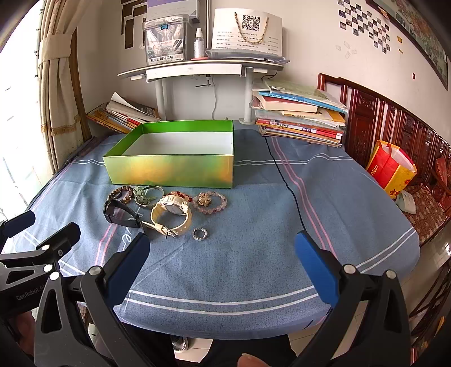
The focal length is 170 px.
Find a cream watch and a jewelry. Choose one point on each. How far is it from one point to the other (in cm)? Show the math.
Cream watch: pixel (174, 204), depth ≈ 25.8 cm
Jewelry: pixel (196, 203), depth ≈ 30.2 cm
Offset in the image plane ≈ 2.8 cm
Depth offset = 30.2 - 25.8 = 4.4 cm
Distance = √(offset in the image plane² + depth offset²) = √(2.8² + 4.4²) = 5.2 cm
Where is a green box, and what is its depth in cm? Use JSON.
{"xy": [202, 166], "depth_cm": 30.6}
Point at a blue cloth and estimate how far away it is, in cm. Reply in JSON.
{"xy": [241, 283], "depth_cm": 19.3}
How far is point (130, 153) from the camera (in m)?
0.409
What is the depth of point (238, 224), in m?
0.270
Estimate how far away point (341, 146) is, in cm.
50.5
